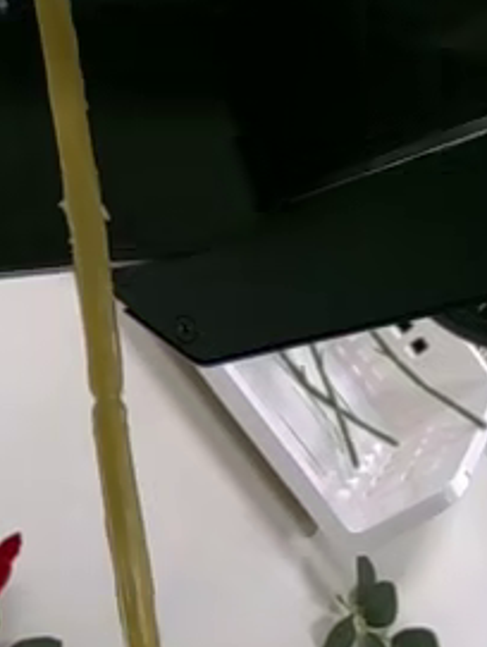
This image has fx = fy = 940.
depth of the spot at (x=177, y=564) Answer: approximately 63.3 cm
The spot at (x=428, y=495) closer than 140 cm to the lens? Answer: yes
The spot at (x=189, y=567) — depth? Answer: approximately 64.1 cm
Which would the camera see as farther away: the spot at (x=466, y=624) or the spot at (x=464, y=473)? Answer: the spot at (x=466, y=624)
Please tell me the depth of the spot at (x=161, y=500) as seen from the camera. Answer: approximately 65.8 cm
